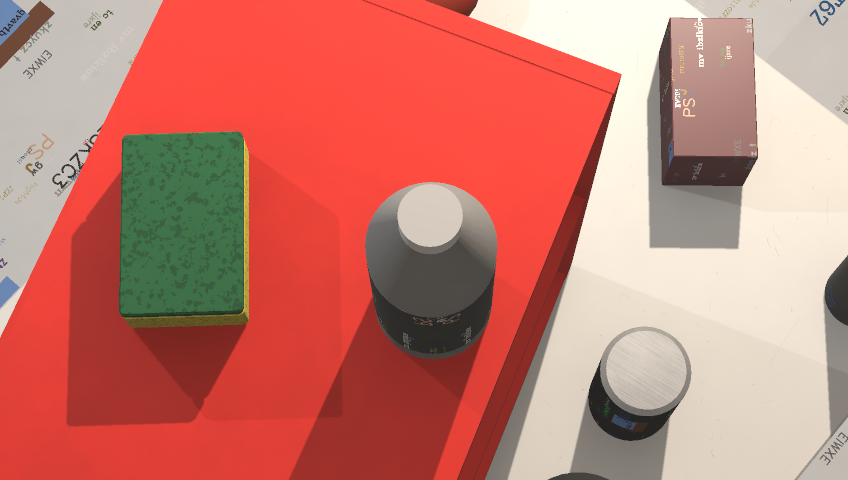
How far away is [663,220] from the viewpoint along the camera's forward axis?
1424mm

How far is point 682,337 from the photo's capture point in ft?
4.587

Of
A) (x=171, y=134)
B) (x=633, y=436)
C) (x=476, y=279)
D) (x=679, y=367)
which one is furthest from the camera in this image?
(x=633, y=436)

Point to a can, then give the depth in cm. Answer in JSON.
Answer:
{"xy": [639, 383], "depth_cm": 126.5}

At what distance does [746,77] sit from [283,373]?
0.568 m

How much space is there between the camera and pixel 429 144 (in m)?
0.994

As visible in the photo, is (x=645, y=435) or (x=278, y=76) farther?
(x=645, y=435)

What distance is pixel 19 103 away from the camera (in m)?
2.161

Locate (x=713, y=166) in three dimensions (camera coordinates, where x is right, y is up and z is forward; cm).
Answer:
(22.8, 5.8, 138.2)

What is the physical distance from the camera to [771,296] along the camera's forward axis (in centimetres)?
140.6

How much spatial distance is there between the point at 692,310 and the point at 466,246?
609 mm

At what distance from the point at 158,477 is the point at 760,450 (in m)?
0.591

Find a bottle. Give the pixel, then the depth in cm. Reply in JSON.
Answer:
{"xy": [432, 269], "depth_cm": 82.7}

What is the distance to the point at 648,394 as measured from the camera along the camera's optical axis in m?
1.263

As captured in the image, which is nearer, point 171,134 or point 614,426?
point 171,134

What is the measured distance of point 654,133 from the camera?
1444 mm

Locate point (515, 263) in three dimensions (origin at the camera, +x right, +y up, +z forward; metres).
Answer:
(0.051, -0.013, 0.974)

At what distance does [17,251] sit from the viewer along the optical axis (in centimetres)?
211.1

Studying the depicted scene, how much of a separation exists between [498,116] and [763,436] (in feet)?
1.620
